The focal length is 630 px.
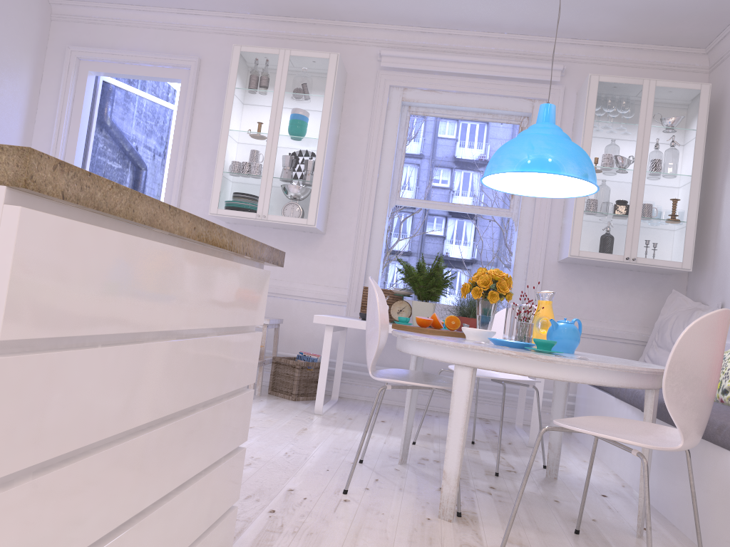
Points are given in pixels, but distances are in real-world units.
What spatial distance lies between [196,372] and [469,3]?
399 cm

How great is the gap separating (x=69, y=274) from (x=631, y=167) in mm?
4286

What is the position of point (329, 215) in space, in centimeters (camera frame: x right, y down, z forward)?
(-28, -46, 500)

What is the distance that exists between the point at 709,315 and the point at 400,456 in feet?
5.38

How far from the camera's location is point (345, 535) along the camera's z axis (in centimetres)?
197

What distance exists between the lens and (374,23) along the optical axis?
16.3 ft

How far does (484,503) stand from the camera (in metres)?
2.51

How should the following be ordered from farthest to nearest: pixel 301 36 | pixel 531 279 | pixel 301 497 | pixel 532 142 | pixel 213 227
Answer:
1. pixel 301 36
2. pixel 531 279
3. pixel 532 142
4. pixel 301 497
5. pixel 213 227

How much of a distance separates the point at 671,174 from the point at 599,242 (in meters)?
0.67

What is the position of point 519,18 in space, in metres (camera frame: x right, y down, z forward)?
(1.12, -1.86, 4.59)

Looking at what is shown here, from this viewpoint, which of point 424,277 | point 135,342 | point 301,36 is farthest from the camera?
point 301,36

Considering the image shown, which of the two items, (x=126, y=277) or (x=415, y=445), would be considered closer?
(x=126, y=277)

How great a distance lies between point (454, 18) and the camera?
186 inches

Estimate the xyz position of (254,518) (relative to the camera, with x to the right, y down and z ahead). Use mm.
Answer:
(-354, 781, 2016)

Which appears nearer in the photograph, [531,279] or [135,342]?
[135,342]

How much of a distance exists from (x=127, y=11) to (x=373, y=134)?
233cm

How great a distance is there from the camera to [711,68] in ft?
15.4

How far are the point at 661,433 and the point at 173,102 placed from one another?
672 centimetres

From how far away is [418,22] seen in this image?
16.0 ft

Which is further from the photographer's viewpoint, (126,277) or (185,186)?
(185,186)

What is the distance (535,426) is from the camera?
149 inches

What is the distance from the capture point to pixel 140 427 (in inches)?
42.8

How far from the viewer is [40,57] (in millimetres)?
5317
